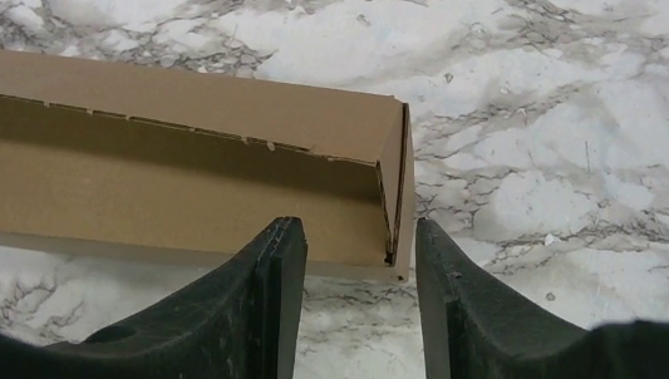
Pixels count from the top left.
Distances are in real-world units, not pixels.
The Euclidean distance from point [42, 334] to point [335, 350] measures twenty centimetres.
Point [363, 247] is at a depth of nineteen centimetres.
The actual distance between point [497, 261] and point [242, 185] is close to twenty-one centimetres.
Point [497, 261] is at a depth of thirty-six centimetres.
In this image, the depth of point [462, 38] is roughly thirty-nine centimetres.
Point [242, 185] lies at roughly twenty-one centimetres from the camera.
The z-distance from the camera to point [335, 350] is thirty-six centimetres.
